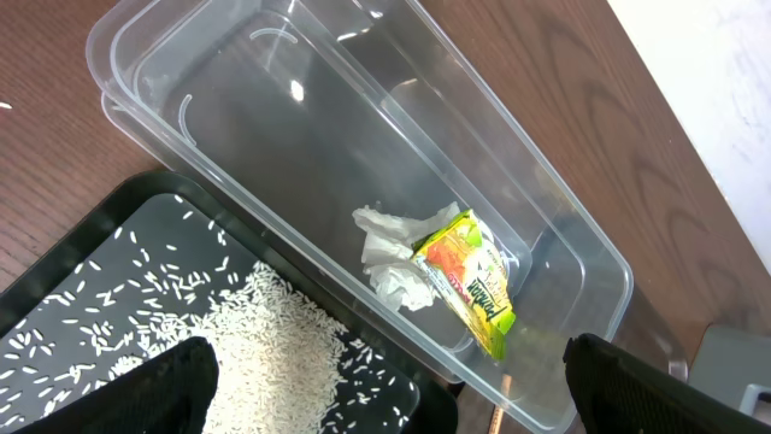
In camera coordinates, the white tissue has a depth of 26cm.
